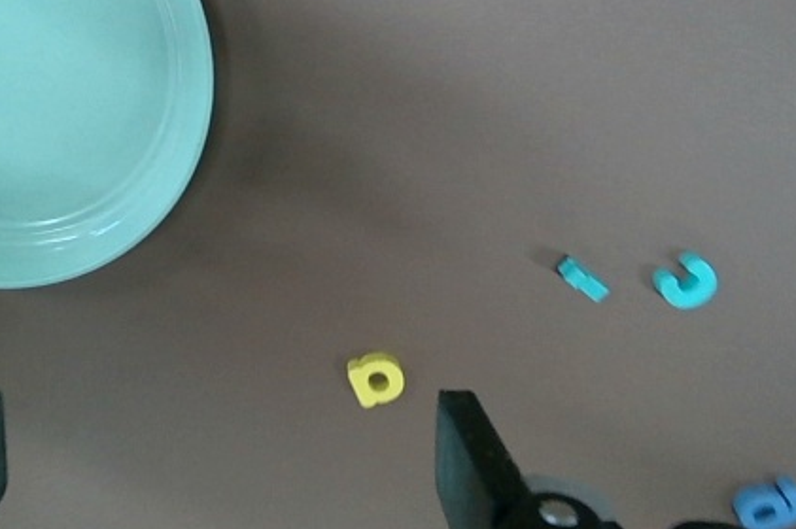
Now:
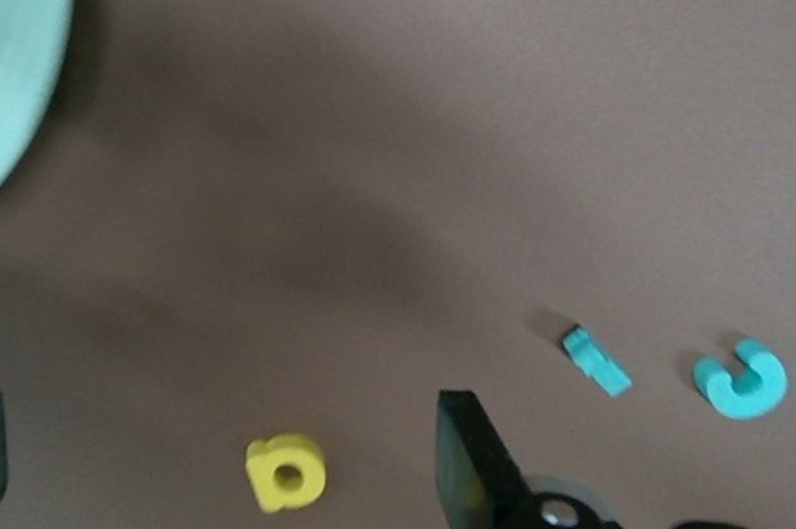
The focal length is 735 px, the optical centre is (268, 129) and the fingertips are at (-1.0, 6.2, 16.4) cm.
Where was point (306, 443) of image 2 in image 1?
[389, 357]
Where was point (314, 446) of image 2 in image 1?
[394, 359]
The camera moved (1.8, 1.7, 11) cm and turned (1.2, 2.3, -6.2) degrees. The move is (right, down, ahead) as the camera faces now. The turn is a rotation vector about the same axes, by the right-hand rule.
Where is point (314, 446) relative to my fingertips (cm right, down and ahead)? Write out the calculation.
Match in image 1: (394, 359)
Lens distortion: small
Without the rotation = (394, 359) rotated by (-1.2, -2.3, 6.2) degrees = (338, 385)
Parallax in y = 385 − 446 = -61 px
Pixels from centre = 385 − 129 = 256 px
Depth = (focal length × move down − pixels from centre × move ahead) ÷ parallax = (735 × 1.7 − 256 × 11) ÷ (-61) = (1249.5 − 2816) ÷ (-61) = -1566.5 ÷ (-61) = 25.7 cm
Right of the camera = (x − centre x) × depth ÷ focal length = (314 − 268) × 25.7 ÷ 735 = 1.6 cm
Down from the camera = (y − centre y) × depth ÷ focal length = (446 − 129) × 25.7 ÷ 735 = 11.1 cm
Offset = (right, down, depth) − fingertips = (1.6, 11.1, 25.7) − (-1.0, 6.2, 16.4) = (2.6, 4.9, 9.3) cm
Is that point where the fingertips would close? no
